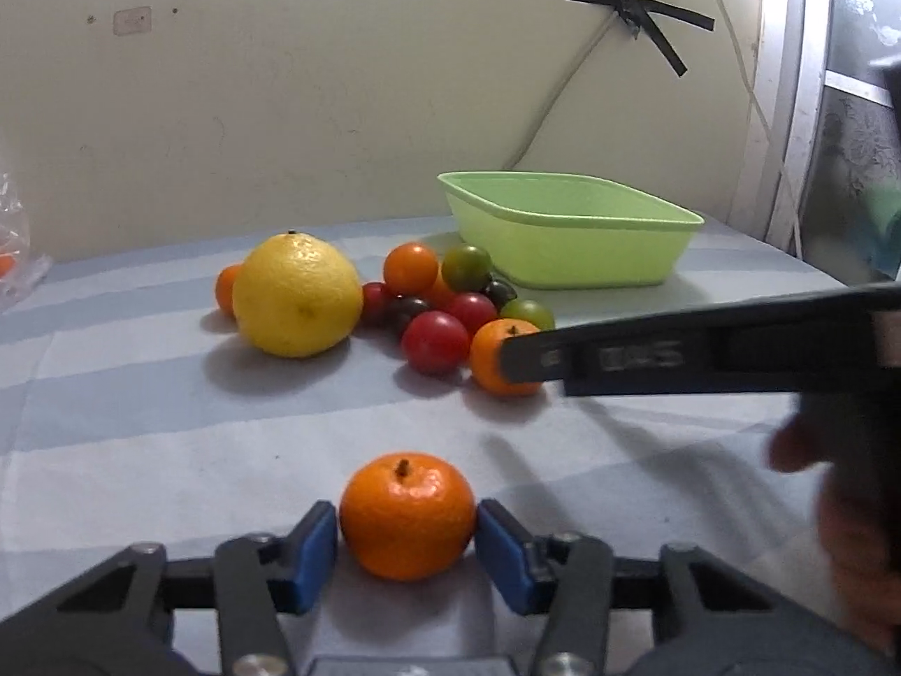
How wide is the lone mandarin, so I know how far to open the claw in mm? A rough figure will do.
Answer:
38 mm
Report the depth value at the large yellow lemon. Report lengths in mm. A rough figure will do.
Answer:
229 mm
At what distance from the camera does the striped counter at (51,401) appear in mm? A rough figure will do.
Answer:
224 mm
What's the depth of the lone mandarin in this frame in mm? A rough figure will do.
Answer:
134 mm
